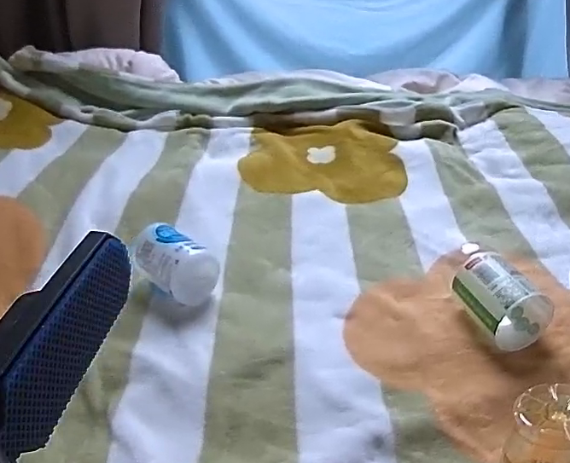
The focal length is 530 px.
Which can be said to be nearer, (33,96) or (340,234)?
(340,234)

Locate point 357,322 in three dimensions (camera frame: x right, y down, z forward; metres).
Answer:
(0.069, 0.092, 0.517)

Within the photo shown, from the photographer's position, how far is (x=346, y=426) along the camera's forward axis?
404 millimetres

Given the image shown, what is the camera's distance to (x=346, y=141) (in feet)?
2.79

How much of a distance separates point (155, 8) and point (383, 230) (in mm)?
792

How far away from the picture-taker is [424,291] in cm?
55.6

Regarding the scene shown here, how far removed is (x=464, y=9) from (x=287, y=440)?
1.20 m

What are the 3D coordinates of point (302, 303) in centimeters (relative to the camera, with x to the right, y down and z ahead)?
(1.7, 7.6, 54.4)

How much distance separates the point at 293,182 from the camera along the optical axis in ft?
2.50

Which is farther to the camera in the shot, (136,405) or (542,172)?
(542,172)

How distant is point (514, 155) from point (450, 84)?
15.77 inches

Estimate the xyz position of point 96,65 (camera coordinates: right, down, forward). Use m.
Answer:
(-0.374, -0.304, 0.947)

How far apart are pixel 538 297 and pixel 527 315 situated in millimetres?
21

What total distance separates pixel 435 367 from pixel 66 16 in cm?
100.4

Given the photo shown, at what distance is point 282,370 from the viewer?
1.515 feet

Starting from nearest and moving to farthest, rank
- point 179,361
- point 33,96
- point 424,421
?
point 424,421 → point 179,361 → point 33,96

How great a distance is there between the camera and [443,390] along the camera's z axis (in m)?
0.43

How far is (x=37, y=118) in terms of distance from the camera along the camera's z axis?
32.61 inches

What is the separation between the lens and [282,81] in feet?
3.25

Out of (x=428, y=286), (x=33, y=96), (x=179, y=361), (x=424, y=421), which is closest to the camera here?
(x=424, y=421)

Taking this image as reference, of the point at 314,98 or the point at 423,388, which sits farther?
the point at 314,98

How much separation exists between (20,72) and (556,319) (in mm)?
942

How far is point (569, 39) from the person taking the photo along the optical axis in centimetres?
110.9
